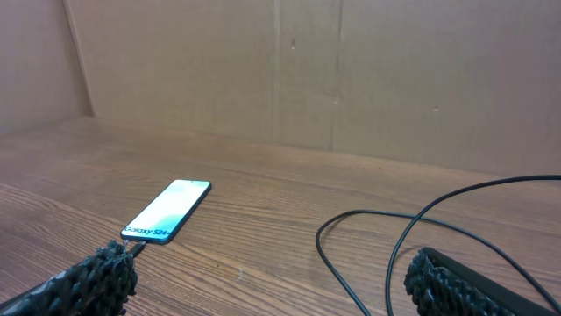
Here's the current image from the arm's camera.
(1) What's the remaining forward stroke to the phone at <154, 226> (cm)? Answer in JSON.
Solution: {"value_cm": 25.1}
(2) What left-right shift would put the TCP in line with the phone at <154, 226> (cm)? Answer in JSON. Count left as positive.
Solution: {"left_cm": 17.7}
